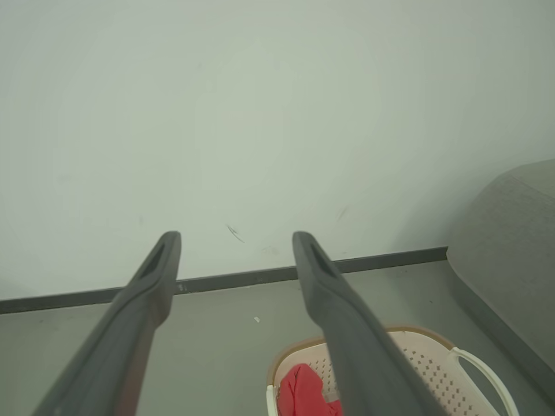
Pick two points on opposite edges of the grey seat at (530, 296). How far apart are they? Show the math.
Physical span ≈ 35.6 cm
Edges: (530, 164), (530, 375)
Span in the image = 375 - 164 = 211 px
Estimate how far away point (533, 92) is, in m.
0.536
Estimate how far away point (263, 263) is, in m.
0.714
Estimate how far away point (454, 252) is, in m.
0.570
